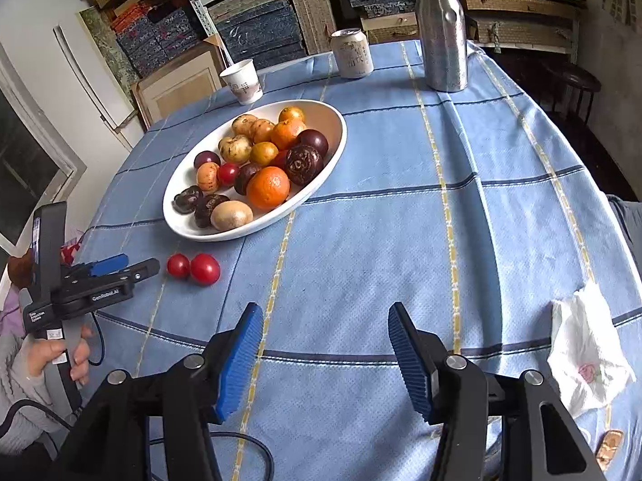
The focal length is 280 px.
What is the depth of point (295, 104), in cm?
37.9
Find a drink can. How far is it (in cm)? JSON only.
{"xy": [351, 50], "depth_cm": 39.4}
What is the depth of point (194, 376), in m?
0.07
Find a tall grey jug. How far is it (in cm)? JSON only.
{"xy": [438, 11], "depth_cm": 25.7}
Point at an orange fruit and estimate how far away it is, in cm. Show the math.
Location: (268, 188)
Edges: (248, 200), (287, 176)
Apparent size = sqrt((287 - 248)^2 + (200 - 176)^2) = 46 px
True size: about 4.6 cm
Depth = focal length * true size / apparent size = 280 * 4.6 / 46 = 28.0 cm
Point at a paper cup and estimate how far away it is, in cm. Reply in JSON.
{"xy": [240, 76], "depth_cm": 45.4}
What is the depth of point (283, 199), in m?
0.28
